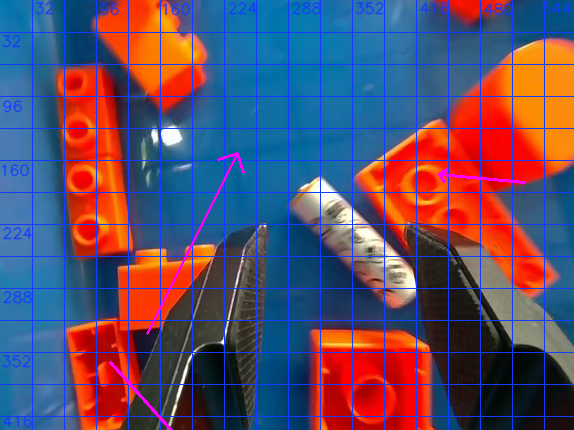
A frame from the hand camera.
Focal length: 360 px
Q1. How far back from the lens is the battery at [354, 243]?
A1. 11.5 cm

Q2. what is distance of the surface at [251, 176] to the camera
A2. 13.3 cm

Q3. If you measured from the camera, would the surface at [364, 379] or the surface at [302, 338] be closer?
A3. the surface at [364, 379]

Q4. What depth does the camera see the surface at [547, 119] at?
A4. 10.2 cm

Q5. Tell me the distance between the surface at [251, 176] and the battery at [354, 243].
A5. 4.5 cm

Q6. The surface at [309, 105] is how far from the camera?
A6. 13.8 cm

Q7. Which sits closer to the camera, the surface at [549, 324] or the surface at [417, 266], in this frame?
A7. the surface at [549, 324]

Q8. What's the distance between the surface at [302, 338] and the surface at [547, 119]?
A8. 10.0 cm

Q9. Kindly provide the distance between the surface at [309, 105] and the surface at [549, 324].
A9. 10.4 cm

